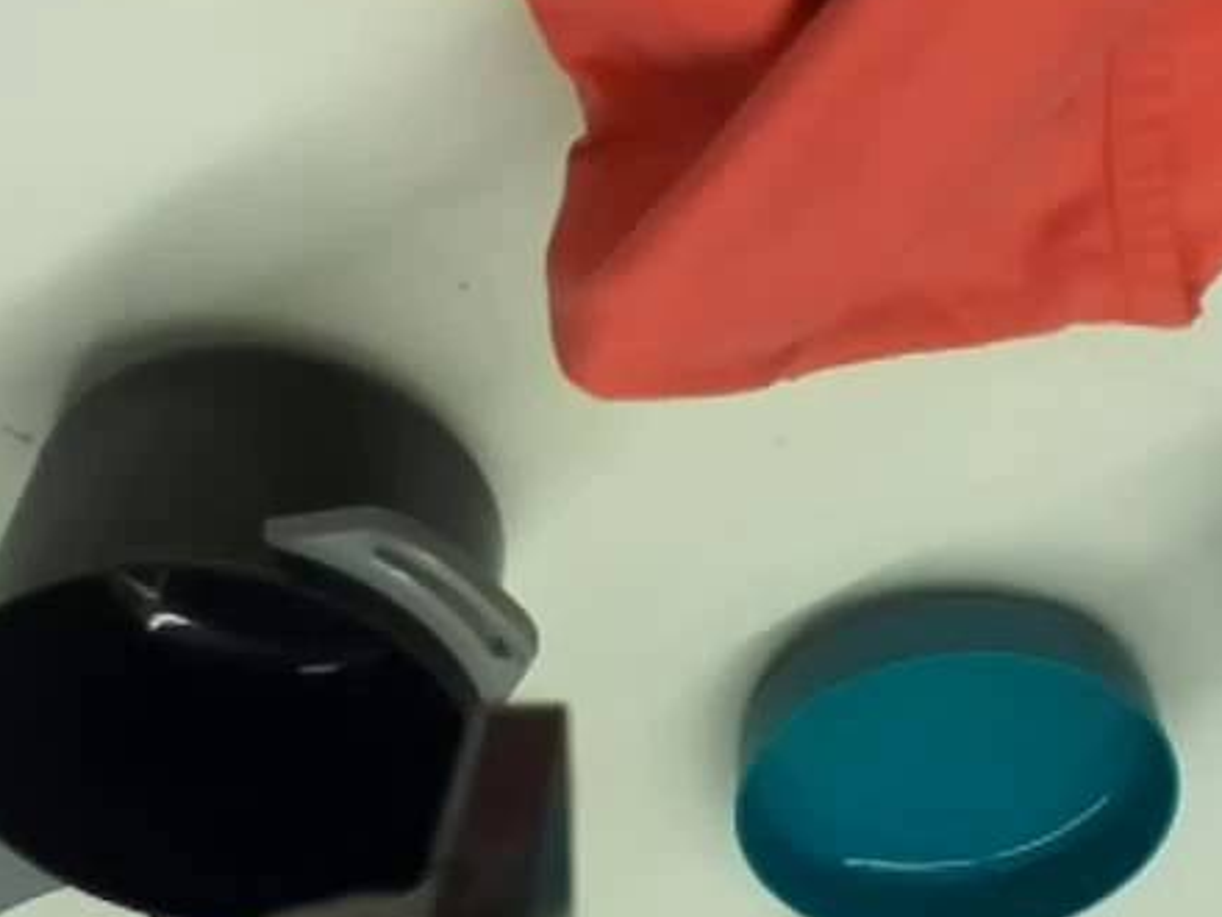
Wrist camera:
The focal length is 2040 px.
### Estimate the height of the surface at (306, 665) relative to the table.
3.8 cm

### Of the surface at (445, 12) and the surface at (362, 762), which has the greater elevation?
the surface at (362, 762)

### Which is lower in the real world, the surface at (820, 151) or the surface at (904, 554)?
the surface at (904, 554)

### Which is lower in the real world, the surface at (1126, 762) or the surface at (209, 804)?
the surface at (1126, 762)

